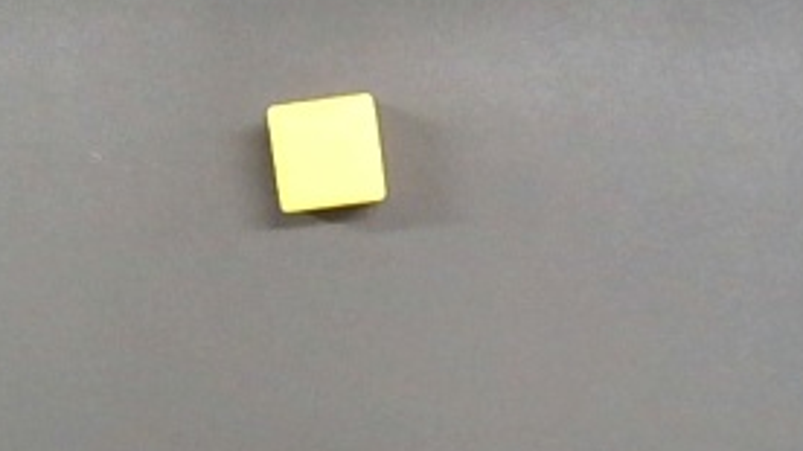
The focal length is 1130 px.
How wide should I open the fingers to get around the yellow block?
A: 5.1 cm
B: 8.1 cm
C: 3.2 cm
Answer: A
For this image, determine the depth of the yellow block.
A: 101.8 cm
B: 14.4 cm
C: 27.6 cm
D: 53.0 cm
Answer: D
